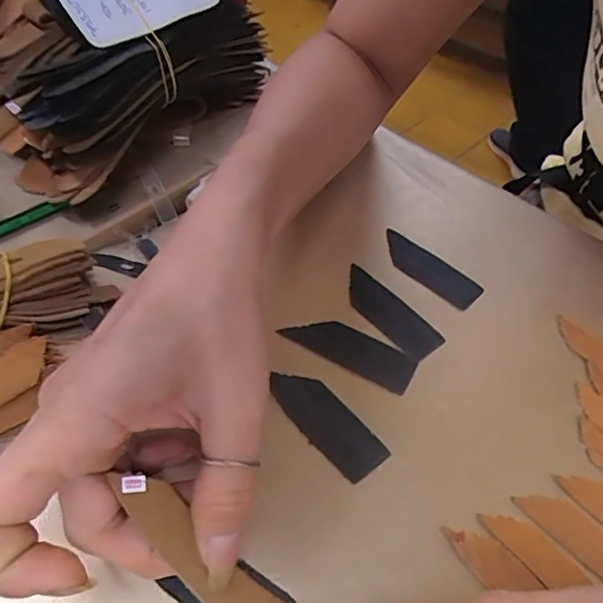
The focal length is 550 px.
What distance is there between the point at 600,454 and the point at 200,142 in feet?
0.966

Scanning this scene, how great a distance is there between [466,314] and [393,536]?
127 millimetres

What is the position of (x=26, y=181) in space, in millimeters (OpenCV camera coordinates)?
(-164, -72, 323)

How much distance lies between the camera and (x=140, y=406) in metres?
0.168

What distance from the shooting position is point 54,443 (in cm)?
15.8

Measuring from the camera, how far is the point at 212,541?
0.611 feet

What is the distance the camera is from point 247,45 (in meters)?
0.395

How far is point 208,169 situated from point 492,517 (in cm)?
25.7

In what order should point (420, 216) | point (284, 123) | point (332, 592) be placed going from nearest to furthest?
point (332, 592), point (284, 123), point (420, 216)

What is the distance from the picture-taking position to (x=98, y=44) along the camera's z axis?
0.310m

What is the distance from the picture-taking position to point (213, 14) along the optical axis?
1.171 feet

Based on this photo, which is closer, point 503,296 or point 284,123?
point 284,123

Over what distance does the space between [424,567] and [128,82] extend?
0.914ft

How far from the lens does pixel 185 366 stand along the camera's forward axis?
0.571 feet

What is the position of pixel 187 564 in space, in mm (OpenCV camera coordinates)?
(-39, 89, 189)

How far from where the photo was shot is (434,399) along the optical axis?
0.259m

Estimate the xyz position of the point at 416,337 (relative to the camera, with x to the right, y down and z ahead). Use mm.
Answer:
(58, 18, 279)

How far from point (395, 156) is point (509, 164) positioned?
1526mm

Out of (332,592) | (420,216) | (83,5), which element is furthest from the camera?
(420,216)

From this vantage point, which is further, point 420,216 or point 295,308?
point 420,216

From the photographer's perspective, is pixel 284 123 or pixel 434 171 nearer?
pixel 284 123

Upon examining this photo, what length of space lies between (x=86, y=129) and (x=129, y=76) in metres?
0.039

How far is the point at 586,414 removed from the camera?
0.853 ft
